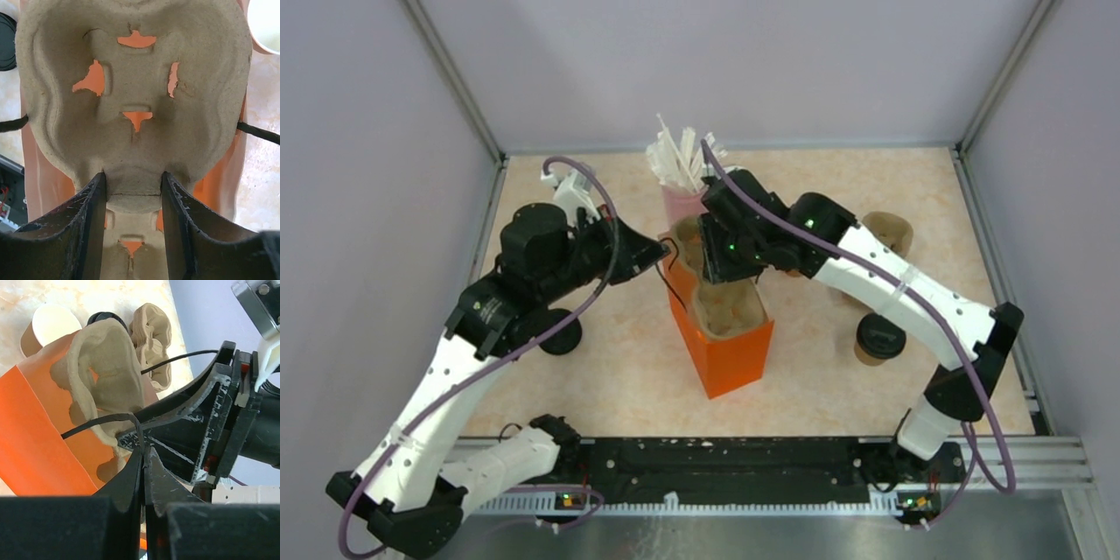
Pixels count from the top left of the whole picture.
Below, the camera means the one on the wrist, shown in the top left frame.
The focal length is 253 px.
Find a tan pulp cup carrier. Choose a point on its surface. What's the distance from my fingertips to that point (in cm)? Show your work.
Where the fingertips would meet: at (135, 176), depth ≈ 14.9 cm
Tan pulp cup carrier: at (134, 87), depth ≈ 14.8 cm
Ahead = object depth − fingertip depth = 14.8 − 14.9 = -0.1 cm
Right of the fingertips ≈ 0.0 cm
Down from the fingertips ≈ -5.2 cm
Distance = √(ahead² + right² + down²) = √((-0.1)² + 0.0² + (-5.2)²) = 5.2 cm
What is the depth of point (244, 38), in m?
0.102
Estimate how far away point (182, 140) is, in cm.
14.5
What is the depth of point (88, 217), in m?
0.085
